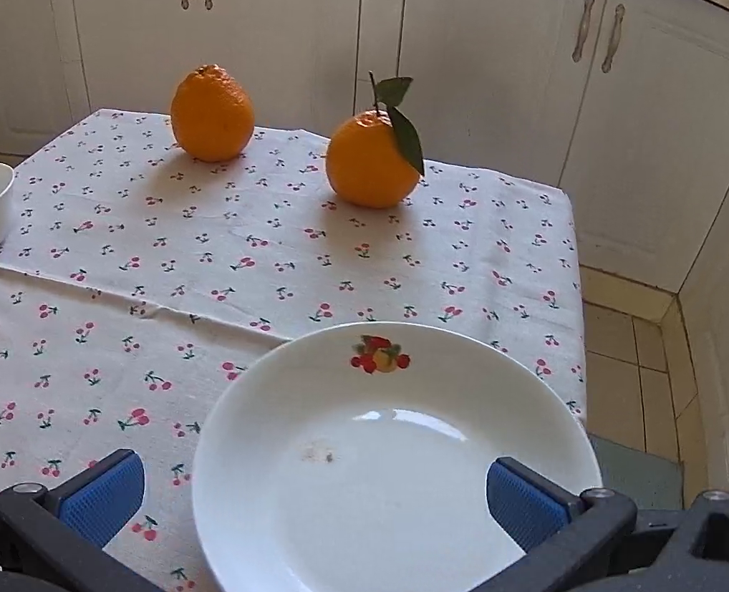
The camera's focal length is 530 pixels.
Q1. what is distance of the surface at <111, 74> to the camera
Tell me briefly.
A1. Roughly 118.2 cm.

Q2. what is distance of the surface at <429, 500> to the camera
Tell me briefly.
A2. Roughly 24.8 cm.

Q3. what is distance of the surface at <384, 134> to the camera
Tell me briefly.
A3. Roughly 40.4 cm.

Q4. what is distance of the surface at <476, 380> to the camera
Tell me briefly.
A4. Roughly 27.8 cm.

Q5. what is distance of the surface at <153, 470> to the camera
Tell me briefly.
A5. Roughly 24.8 cm.

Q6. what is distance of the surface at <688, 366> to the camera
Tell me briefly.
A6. Roughly 99.1 cm.

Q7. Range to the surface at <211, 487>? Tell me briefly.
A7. 20.7 cm, roughly.

